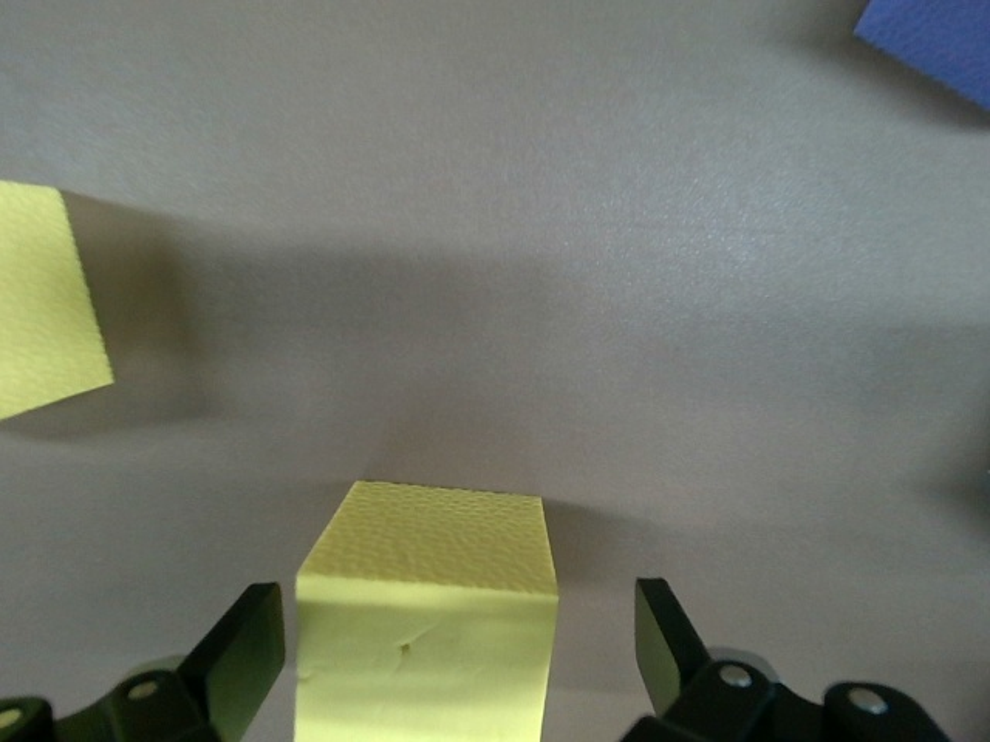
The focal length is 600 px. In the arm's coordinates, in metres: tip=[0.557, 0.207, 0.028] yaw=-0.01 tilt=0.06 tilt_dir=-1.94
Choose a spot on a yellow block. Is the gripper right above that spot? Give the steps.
Yellow block: at (429, 625)
Spot straight below the gripper: (459, 591)
Offset right in the picture: about -0.004 m
Offset up in the picture: about 0.012 m, ignoring height (the point only appears below the landing spot because of the viewpoint)
Picture right, in the arm's axes = (cos(yaw), sin(yaw)) = (cos(-0.01), sin(-0.01)) = (1.000, -0.010)
Picture up, in the arm's axes = (-sin(yaw), cos(yaw)) = (0.010, 1.000)
Move = offset right * picture right + offset up * picture up = -0.004 * (1.000, -0.010) + 0.012 * (0.010, 1.000) = (-0.004, 0.012) m
New position = tip + move = (0.557, 0.207) + (-0.004, 0.012) = (0.553, 0.219) m
Length of the move = sqrt((-0.004)^2 + 0.012^2) = 0.013 m
Lined up (within 0.02 m)? 0.013 < 0.02, so yes
